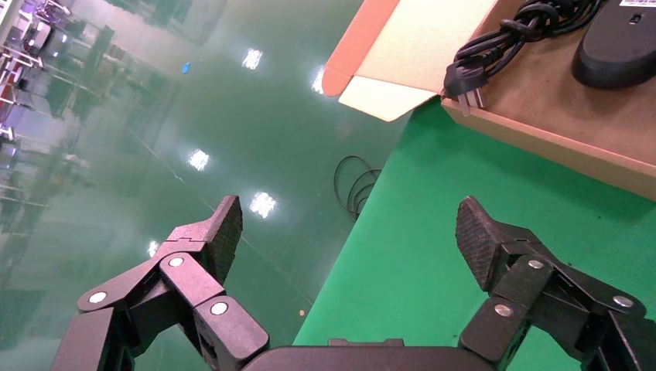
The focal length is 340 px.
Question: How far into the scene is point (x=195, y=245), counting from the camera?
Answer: 4.7 in

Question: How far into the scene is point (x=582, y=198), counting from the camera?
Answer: 11.0 in

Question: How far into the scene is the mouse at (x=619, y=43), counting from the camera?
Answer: 9.8 in

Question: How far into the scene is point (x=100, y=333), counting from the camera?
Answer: 3.2 in

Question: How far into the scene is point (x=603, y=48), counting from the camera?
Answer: 10.0 in

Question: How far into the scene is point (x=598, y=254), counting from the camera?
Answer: 10.5 in

